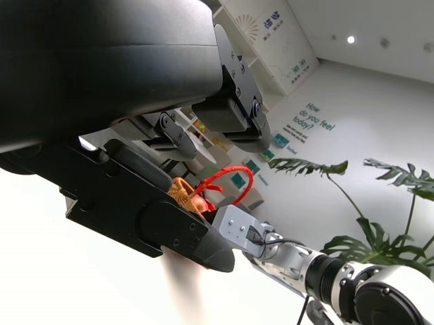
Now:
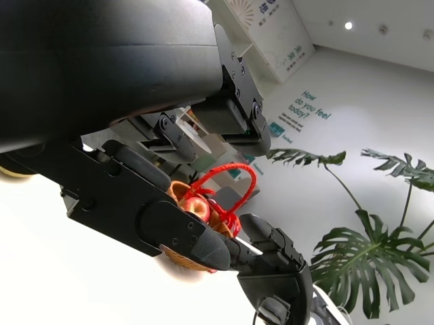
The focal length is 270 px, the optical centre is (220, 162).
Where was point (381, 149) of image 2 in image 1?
[383, 159]
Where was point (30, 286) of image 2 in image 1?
[36, 255]
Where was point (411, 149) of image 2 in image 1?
[414, 160]
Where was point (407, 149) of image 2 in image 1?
[410, 159]
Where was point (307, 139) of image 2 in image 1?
[311, 150]
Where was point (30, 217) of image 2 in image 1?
[38, 200]
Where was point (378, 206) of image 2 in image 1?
[381, 215]
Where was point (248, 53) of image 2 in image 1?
[253, 66]
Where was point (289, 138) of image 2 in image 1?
[294, 149]
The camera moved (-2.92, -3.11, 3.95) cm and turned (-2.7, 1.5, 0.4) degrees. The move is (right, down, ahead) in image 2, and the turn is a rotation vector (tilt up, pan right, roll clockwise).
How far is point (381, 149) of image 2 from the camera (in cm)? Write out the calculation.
Same point in image 1: (383, 159)
Lens distortion: small
With the camera's turn undone = (383, 159) rotated by (2.7, -1.5, -0.4) degrees = (374, 145)
Shift in x = 374 - 381 = -7 px, too small to triangulate
Depth by eye ≈ 270.4 cm
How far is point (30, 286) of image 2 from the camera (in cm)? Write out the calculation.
Same point in image 1: (36, 255)
Lens distortion: small
With the camera's turn undone = (36, 255) rotated by (2.7, -1.5, -0.4) degrees = (29, 244)
Shift in y = 244 - 286 = -42 px
Pixels from centre = 244 - 162 = 82 px
Depth = (focal length · move down - pixels from centre · move ahead) / shift = (270 · (-3.11) - 82 · 3.95) / (-42) = (-839.7 - 323.9) / (-42) = -1163.6 / (-42) = 27.7 cm
